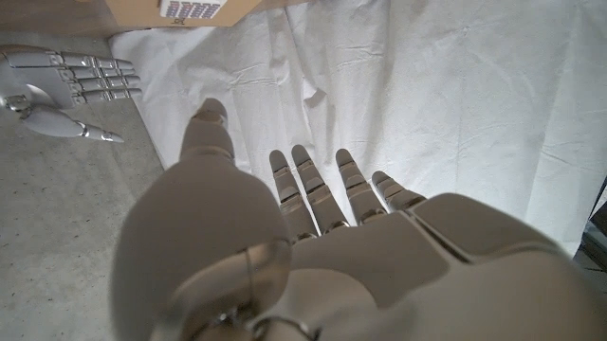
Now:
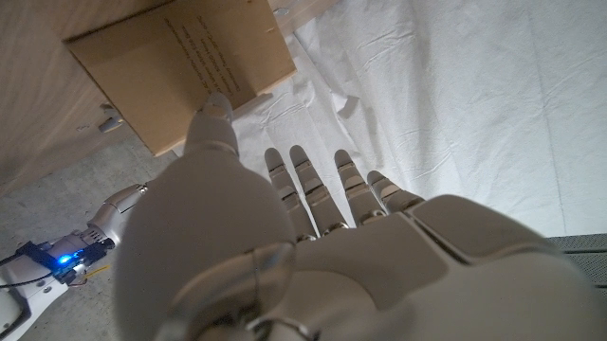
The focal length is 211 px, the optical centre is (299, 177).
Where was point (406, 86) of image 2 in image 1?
[366, 98]
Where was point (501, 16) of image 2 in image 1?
[446, 68]
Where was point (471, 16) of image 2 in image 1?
[427, 59]
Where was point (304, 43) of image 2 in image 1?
[292, 23]
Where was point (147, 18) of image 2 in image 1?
out of view
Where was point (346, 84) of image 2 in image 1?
[319, 77]
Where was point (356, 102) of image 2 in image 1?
[322, 96]
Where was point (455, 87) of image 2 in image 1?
[402, 113]
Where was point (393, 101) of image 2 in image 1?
[353, 108]
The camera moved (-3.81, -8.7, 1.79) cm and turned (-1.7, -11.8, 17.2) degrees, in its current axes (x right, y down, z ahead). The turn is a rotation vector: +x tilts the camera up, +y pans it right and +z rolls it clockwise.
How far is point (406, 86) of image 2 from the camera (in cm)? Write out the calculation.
Same point in image 1: (366, 98)
Lens distortion: small, but non-square pixels can throw off triangulation
Depth by eye: about 60.3 cm
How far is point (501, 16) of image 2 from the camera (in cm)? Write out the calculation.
Same point in image 1: (446, 68)
Lens distortion: small, but non-square pixels can throw off triangulation
Depth by eye: about 47.1 cm
